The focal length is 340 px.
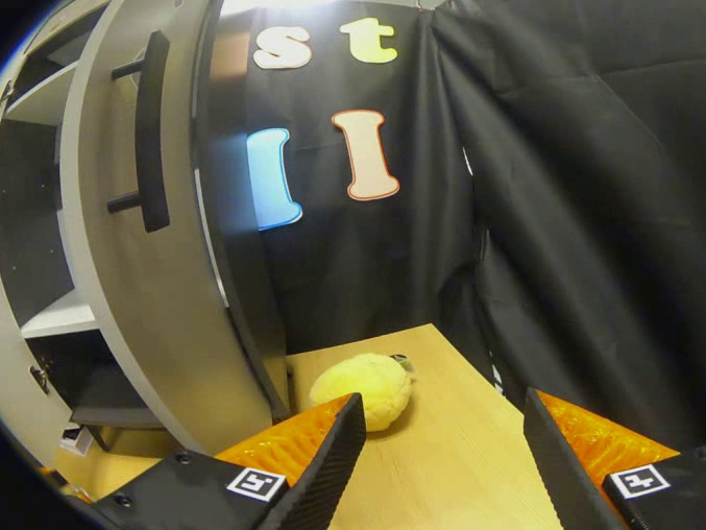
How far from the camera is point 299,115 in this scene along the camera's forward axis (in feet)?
2.852

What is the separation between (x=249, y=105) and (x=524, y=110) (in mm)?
740

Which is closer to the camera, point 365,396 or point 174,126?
point 174,126

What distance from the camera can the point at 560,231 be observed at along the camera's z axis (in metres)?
0.637

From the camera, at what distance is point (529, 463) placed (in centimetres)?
35.6

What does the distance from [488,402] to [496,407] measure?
2.4 cm

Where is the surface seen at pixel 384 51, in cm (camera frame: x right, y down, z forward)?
(5.1, -84.3, 95.0)

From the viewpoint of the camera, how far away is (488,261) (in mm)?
938

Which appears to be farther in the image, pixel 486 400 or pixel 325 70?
pixel 325 70

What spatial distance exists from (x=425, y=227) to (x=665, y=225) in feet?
2.205

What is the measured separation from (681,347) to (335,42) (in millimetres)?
1369

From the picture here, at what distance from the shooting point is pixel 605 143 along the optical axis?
0.471 meters

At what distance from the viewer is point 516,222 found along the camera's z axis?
758mm

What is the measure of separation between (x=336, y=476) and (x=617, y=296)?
68.1 centimetres

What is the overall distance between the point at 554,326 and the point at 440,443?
0.458 m

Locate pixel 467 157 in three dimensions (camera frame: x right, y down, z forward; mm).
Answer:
(336, -378, 924)

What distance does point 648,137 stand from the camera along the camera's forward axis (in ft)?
1.246

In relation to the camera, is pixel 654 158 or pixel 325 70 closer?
pixel 654 158

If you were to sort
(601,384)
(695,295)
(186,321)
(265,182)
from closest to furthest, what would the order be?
(186,321), (695,295), (601,384), (265,182)

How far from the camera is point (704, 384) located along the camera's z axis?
31.7 cm

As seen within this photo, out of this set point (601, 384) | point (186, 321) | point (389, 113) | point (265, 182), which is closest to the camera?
point (186, 321)

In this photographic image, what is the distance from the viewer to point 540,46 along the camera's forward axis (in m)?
0.545

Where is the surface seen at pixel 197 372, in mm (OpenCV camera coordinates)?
(-145, 106, 263)
